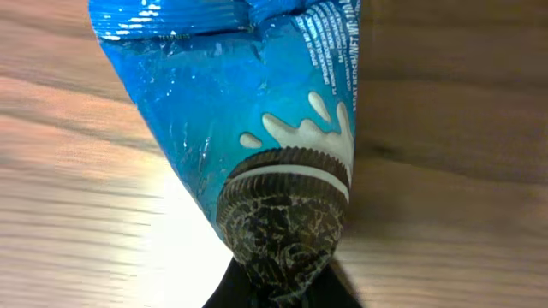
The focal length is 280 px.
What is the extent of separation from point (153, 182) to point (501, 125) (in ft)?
0.393

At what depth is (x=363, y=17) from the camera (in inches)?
3.38

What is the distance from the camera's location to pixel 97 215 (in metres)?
0.105

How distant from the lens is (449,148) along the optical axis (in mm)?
92

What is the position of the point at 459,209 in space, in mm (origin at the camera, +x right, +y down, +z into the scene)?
(65, 20, 96)

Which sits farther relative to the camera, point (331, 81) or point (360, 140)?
point (360, 140)

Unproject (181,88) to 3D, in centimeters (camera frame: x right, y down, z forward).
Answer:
(-2.4, -1.7, 7.2)

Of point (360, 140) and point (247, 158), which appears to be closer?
point (247, 158)

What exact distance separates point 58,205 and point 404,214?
0.422 feet

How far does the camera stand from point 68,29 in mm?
92

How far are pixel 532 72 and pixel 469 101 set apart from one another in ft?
0.064

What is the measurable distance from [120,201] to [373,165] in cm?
9.3

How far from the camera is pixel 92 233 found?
0.351ft

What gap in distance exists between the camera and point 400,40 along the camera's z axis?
0.087 meters

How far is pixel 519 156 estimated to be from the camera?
0.298 feet

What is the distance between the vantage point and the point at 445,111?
0.090m

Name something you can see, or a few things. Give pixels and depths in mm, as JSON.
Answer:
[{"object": "packet", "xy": [256, 111], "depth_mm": 69}]

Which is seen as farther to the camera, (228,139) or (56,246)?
(56,246)
